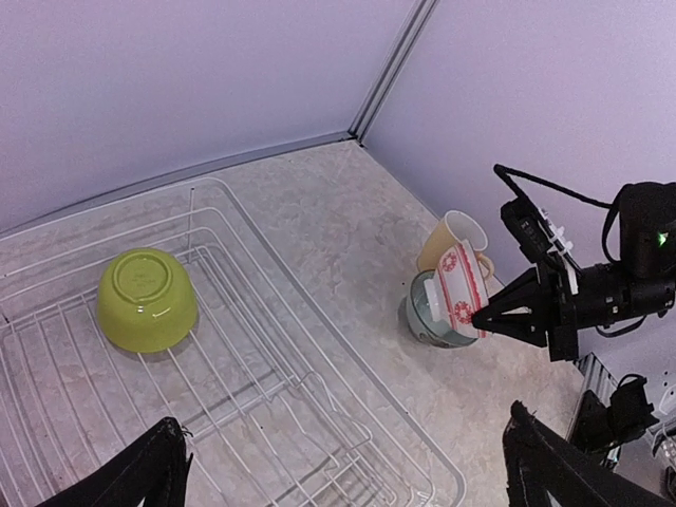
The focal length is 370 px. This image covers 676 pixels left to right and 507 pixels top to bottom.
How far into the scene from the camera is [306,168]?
65.7 centimetres

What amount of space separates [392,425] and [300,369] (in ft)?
0.421

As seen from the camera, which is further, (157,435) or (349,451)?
(349,451)

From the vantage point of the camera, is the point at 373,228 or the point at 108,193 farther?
the point at 373,228

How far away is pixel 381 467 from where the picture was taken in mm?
367

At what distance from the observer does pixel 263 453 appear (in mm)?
332

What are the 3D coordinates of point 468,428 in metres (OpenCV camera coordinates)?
(0.172, 0.232, 0.440)

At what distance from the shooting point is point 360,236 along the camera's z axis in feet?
1.960

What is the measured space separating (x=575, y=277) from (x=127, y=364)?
0.435m

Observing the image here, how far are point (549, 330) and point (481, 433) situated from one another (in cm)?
22.8

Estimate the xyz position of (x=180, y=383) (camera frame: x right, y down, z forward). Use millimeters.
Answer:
(-163, 133, 344)

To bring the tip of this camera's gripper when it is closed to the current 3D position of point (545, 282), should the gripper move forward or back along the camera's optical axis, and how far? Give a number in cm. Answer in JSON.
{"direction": "forward", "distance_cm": 20.2}

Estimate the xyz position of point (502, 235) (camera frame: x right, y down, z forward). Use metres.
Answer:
(0.336, -0.039, 0.720)

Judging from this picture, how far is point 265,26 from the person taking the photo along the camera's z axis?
0.454m

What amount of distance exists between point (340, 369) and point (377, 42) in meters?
0.599

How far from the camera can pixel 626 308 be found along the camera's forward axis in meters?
0.259

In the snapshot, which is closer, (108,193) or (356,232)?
(108,193)

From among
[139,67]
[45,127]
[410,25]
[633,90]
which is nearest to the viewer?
[45,127]

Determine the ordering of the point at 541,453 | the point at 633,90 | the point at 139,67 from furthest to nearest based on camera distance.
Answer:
the point at 633,90 > the point at 139,67 > the point at 541,453

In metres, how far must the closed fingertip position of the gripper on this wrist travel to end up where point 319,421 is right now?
0.312

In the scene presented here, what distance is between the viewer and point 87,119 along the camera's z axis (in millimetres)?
363

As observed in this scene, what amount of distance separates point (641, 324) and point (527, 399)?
1.088 ft

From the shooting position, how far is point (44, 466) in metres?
0.227

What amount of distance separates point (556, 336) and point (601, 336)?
1.698ft

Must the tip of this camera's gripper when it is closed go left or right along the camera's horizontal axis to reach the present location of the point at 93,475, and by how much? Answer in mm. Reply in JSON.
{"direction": "left", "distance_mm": 55}

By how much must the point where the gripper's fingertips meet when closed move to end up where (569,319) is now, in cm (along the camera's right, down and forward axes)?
(19.7, 0.5, 18.2)

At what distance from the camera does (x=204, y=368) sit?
1.199 ft
